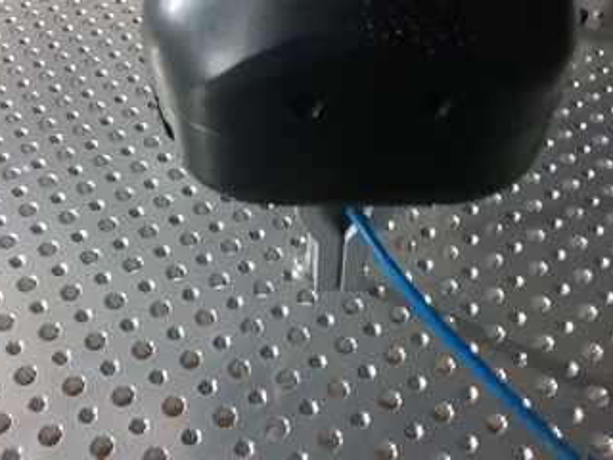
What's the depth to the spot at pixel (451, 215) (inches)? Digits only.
11.4
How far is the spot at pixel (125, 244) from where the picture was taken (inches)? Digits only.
10.7
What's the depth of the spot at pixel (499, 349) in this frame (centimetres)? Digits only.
24.2
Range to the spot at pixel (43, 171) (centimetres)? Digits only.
29.5
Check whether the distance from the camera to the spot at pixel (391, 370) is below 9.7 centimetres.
no
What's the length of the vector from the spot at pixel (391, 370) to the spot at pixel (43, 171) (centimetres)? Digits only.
19.9
